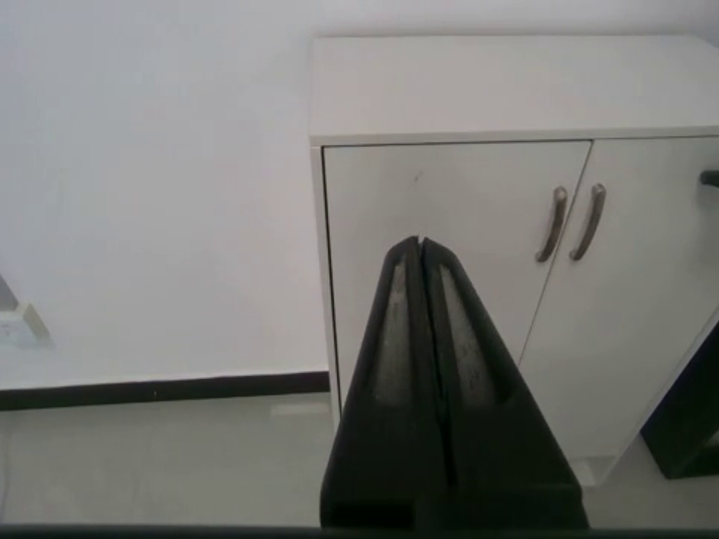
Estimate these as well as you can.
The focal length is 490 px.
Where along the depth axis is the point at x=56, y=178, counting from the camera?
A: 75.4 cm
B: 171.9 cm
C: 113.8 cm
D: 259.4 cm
A
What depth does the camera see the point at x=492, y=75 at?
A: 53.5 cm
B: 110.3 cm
A
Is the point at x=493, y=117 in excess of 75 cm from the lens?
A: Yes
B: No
B
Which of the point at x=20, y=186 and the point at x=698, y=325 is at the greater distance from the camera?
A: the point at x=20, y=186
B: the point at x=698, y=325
A
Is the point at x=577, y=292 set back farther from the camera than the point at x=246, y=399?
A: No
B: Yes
A
